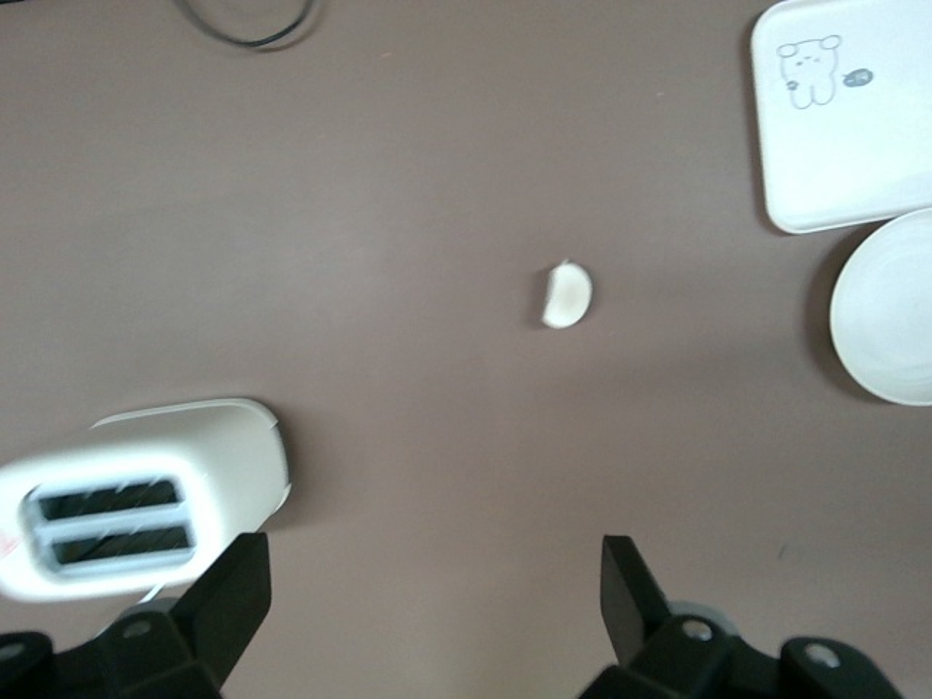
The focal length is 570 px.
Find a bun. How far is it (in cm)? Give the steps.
Location: (567, 294)
Edge pixels: (562, 328), (574, 262)
Span in the image = sqrt((574 - 562)^2 + (328 - 262)^2) = 67 px
Physical span: about 6.7 cm
Depth = focal length * physical span / span in the image = 570 * 6.7 / 67 = 57.0 cm
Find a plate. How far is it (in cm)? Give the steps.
Location: (886, 306)
Edge pixels: (880, 227), (880, 396)
Span in the image = 396 - 227 = 169 px
Physical span: about 17.3 cm
Depth = focal length * physical span / span in the image = 570 * 17.3 / 169 = 58.3 cm
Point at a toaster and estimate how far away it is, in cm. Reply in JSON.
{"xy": [147, 495], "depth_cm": 49.4}
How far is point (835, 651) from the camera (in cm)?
9.5
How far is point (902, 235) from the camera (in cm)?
56.6
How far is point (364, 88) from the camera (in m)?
0.569
